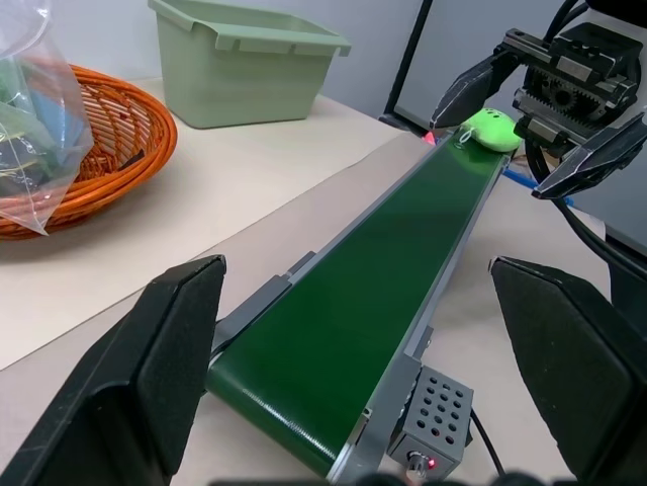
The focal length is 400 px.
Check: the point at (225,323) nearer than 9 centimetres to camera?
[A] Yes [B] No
B

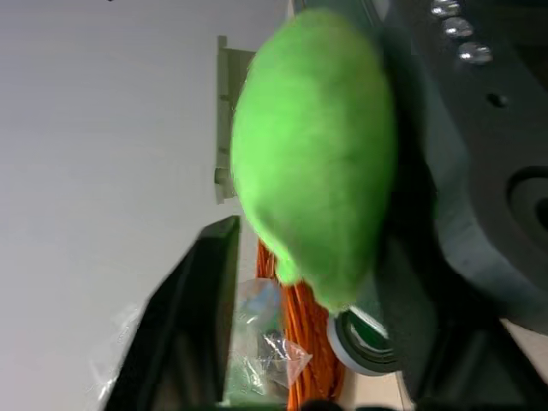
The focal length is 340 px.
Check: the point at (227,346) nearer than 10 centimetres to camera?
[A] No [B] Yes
B

